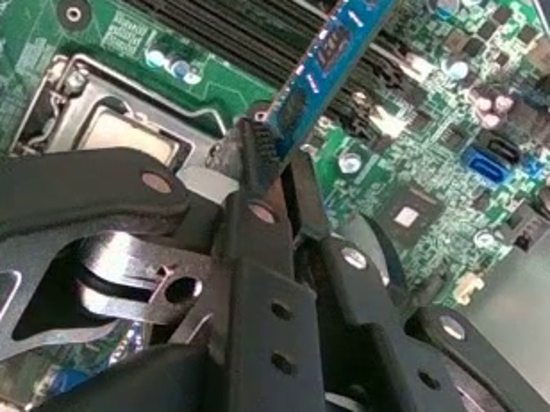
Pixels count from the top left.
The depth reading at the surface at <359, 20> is 15.4 cm.
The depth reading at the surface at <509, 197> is 28.6 cm.
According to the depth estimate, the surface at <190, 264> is 11.8 cm from the camera.
